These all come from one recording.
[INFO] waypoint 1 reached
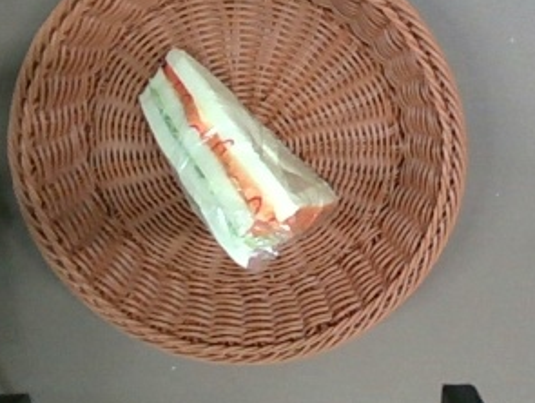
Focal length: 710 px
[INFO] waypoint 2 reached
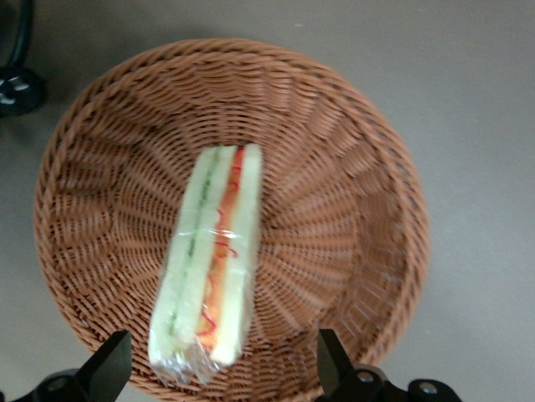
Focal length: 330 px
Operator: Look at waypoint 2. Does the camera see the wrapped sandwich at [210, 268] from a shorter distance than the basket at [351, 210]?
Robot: yep
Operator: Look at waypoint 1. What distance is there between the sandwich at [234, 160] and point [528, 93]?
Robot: 8.8 inches
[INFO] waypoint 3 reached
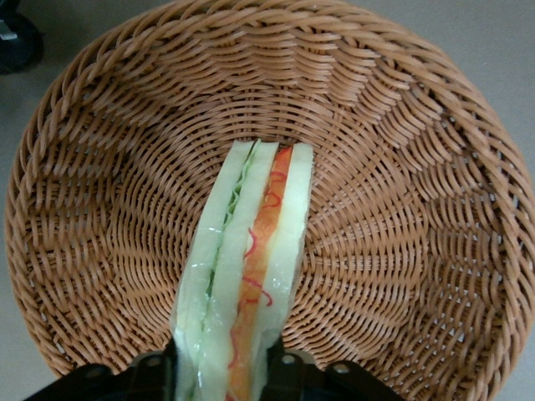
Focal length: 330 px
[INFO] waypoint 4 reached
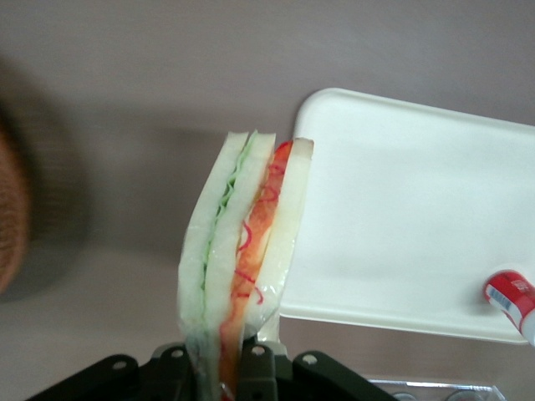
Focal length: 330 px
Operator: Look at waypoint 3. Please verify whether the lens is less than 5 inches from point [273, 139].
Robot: nope
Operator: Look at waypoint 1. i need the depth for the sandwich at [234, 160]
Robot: Around 16.1 inches.
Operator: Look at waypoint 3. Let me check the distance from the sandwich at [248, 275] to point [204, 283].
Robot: Straight line: 0.7 inches.
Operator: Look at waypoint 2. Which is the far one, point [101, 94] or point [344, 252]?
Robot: That's point [344, 252].
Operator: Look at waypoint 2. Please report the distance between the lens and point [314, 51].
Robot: 9.8 inches, roughly.
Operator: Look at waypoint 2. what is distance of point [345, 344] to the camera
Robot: I'd estimate 10.2 inches.
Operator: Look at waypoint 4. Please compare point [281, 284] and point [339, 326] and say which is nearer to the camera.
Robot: Point [281, 284] is closer to the camera.
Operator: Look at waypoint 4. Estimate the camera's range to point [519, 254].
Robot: The depth is 15.1 inches.
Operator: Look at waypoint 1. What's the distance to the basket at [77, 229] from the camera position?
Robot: Somewhere near 19.6 inches.
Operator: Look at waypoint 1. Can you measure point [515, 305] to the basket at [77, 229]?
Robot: 13.0 inches or so.
